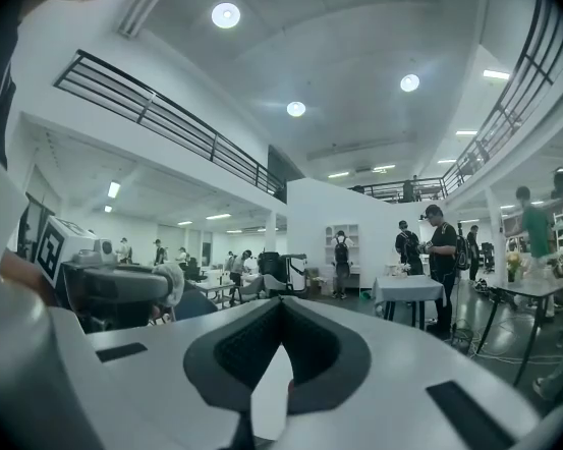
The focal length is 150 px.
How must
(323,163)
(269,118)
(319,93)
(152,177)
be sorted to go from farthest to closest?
(323,163)
(269,118)
(319,93)
(152,177)

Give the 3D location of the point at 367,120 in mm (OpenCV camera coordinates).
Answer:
(3726, -4499, 5375)

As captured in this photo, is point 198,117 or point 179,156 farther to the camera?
point 198,117

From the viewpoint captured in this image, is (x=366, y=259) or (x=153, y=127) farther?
(x=366, y=259)

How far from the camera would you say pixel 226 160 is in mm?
3858

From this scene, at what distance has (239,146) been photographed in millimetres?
4319

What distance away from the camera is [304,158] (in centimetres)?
777.7

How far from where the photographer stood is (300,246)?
17.183 ft

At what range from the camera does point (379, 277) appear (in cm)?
215.9

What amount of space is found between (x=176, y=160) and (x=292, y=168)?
6444 mm

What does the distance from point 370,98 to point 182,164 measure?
260.21 inches

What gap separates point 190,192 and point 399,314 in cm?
576.9

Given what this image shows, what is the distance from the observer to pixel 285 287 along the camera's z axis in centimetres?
283.6

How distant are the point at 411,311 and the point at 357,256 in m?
2.170

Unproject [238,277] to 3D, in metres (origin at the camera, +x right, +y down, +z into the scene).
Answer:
(-1.183, 1.463, 4.089)

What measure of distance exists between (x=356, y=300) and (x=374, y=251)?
1575 millimetres

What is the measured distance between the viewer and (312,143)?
671.8 centimetres

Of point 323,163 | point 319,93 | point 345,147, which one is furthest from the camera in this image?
point 323,163

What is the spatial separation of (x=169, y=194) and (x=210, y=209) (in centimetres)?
152.3

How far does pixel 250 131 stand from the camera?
4907mm

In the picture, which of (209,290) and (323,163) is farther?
(323,163)

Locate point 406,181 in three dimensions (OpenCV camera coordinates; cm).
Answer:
(565.5, -190.9, 568.1)

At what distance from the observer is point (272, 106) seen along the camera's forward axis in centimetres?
465.4
